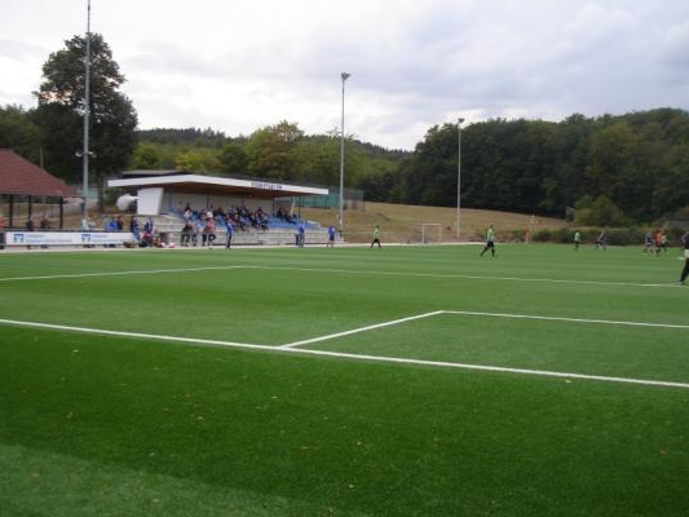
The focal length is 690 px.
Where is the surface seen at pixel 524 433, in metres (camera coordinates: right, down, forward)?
(1.39, 1.36, 5.34)

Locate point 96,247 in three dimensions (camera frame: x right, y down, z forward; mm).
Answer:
(-13291, -587, 36800)

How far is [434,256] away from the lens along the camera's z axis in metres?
37.5

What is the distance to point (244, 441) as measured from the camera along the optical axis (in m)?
5.07

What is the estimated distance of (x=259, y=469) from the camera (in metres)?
4.53

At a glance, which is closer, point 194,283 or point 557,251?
point 194,283

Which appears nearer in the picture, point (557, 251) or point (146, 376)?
point (146, 376)

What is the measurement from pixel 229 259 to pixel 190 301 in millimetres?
16377

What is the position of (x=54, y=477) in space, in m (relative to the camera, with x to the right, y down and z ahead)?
(-1.85, 1.40, 4.39)

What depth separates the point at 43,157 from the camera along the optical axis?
2600 inches

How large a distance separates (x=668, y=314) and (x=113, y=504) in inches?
477

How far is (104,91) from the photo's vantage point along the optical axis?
6132 cm

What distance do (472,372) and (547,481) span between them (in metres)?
3.14

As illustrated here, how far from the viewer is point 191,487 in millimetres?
4249

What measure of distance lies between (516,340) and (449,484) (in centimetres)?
579

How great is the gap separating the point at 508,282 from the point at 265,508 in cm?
1755

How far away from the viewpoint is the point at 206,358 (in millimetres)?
8053

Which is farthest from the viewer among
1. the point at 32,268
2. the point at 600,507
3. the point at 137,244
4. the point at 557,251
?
the point at 557,251

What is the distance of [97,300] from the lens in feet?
44.9

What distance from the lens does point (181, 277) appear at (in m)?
19.9

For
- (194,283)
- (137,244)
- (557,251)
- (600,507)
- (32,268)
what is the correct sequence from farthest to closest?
1. (557,251)
2. (137,244)
3. (32,268)
4. (194,283)
5. (600,507)

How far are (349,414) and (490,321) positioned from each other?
6532mm

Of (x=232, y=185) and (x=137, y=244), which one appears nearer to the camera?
(x=137, y=244)
